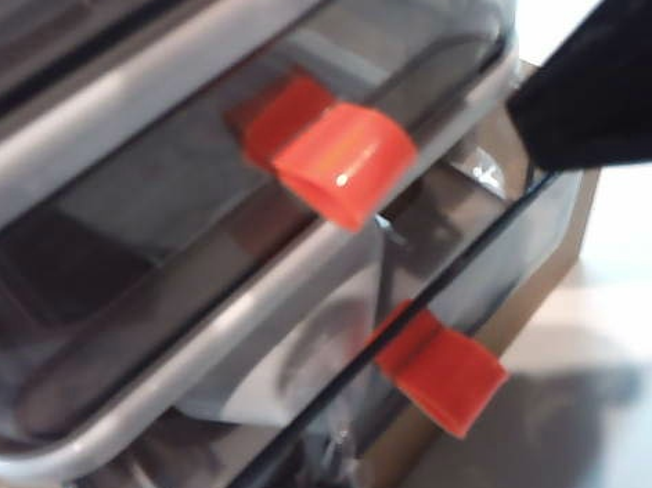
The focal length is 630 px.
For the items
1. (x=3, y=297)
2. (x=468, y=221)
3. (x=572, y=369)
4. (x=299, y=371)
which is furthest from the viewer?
(x=572, y=369)

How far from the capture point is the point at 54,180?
0.067 metres

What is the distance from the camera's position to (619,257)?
258mm

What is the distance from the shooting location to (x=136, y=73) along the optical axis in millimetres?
67

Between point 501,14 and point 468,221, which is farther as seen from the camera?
point 468,221

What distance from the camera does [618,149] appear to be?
0.083 metres

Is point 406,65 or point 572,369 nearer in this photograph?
point 406,65

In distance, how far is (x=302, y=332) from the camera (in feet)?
0.415

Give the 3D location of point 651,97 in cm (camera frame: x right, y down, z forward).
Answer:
(4.3, -1.9, 8.0)

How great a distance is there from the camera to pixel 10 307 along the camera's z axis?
0.082 metres

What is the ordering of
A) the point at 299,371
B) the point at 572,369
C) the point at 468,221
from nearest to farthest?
the point at 299,371 → the point at 468,221 → the point at 572,369

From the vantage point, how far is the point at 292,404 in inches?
5.22

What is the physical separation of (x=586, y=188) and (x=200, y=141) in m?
0.168

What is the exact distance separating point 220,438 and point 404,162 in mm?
69

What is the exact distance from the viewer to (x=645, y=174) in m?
0.277

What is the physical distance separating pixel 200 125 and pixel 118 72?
20 mm

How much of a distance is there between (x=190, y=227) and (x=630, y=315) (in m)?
0.207

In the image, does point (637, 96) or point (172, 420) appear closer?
point (637, 96)

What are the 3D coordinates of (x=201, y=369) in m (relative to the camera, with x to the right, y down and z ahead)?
(-0.020, 0.021, 0.106)

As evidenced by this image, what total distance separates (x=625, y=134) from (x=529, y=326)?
7.03 inches

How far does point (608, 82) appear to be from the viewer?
82 mm

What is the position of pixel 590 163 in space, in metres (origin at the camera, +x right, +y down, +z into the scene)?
(0.037, -0.011, 0.086)
